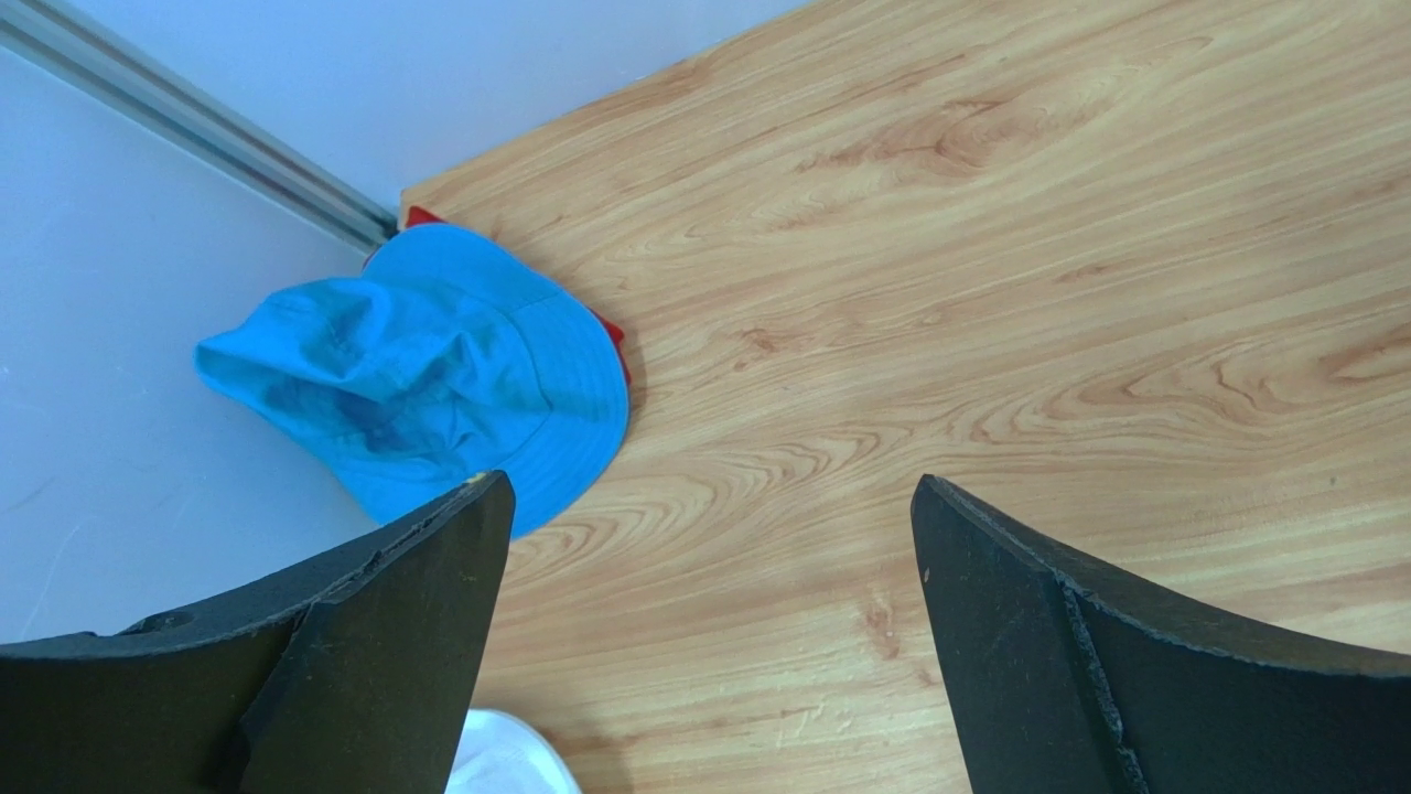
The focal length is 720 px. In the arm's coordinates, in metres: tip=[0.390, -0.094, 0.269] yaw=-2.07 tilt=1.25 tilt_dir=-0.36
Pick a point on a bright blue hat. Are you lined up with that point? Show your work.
Bright blue hat: at (430, 372)
Where the gripper would land, going straight down: (904, 598)
Offset right in the image ≈ -0.244 m
Offset up in the image ≈ 0.123 m
Image right, in the arm's axes = (cos(yaw), sin(yaw)) = (cos(-2.07), sin(-2.07)) = (-0.479, -0.878)
Image up, in the arm's axes = (-sin(yaw), cos(yaw)) = (0.878, -0.479)
Move = offset right × image right + offset up × image up = -0.244 × (-0.479, -0.878) + 0.123 × (0.878, -0.479) = (0.225, 0.155) m
New position = tip + move = (0.390, -0.094) + (0.225, 0.155) = (0.615, 0.061) m
Length of the move = √(0.225² + 0.155²) = 0.273 m
Lined up (within 0.02 m)? 0.273 ≥ 0.02, so no
